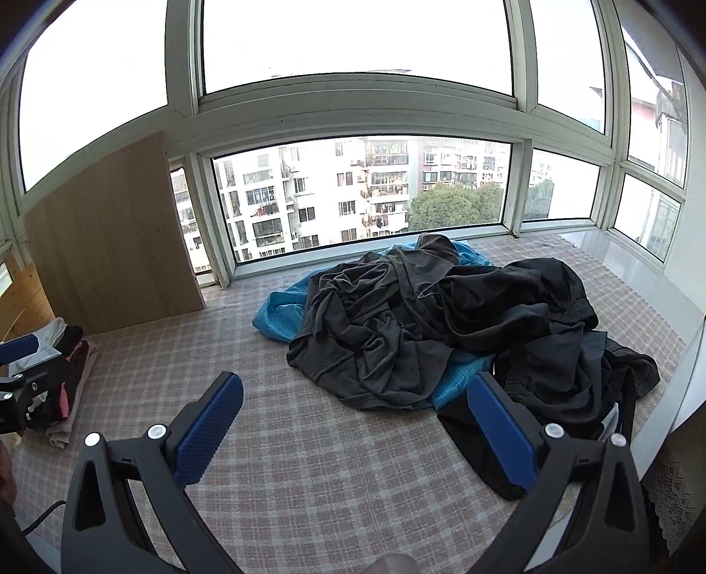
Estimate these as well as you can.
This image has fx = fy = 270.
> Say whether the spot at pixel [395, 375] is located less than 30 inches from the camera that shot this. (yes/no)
yes
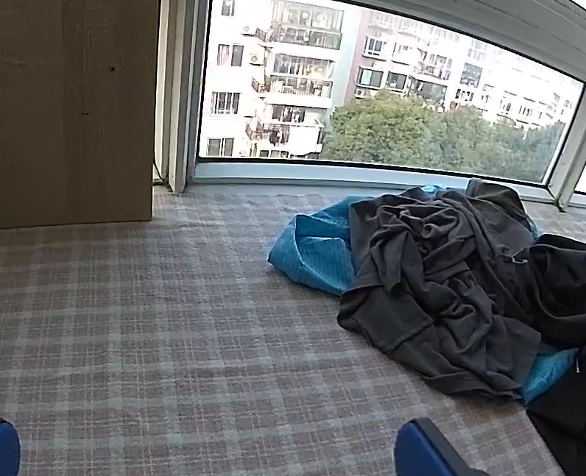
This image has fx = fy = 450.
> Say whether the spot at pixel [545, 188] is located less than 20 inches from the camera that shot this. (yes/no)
no
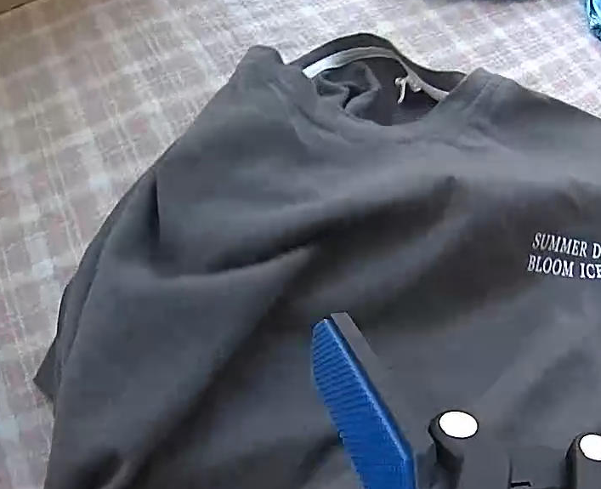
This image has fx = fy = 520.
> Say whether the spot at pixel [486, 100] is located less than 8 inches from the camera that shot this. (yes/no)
no
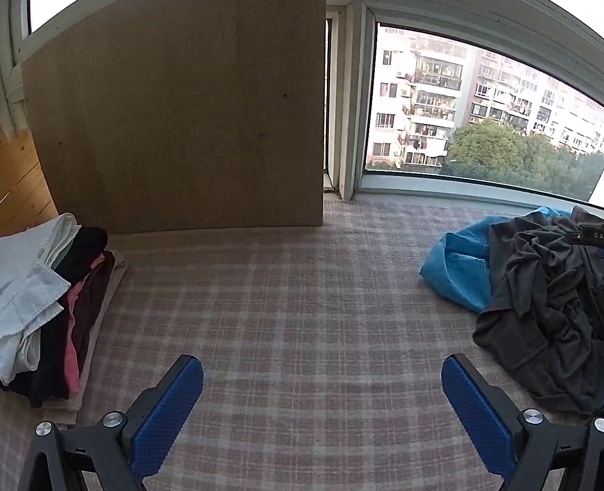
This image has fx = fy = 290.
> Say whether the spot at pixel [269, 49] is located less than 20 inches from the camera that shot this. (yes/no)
yes
